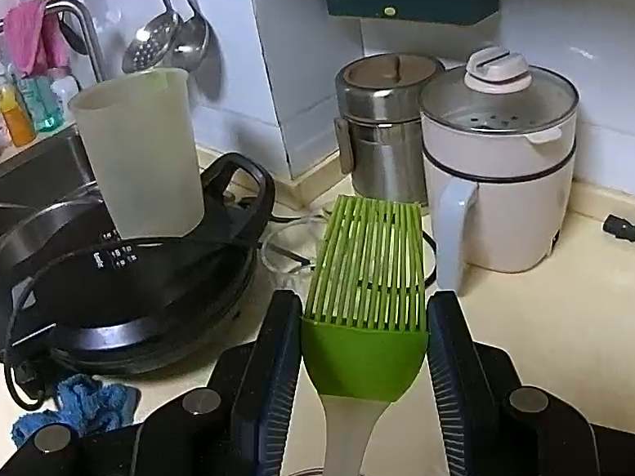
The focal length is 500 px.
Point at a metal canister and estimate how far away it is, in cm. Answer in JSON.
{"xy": [377, 126], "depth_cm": 58.5}
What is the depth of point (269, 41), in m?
0.600
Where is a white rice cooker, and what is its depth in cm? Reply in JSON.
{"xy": [495, 118], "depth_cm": 45.1}
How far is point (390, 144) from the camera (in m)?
0.596
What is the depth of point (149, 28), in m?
0.699
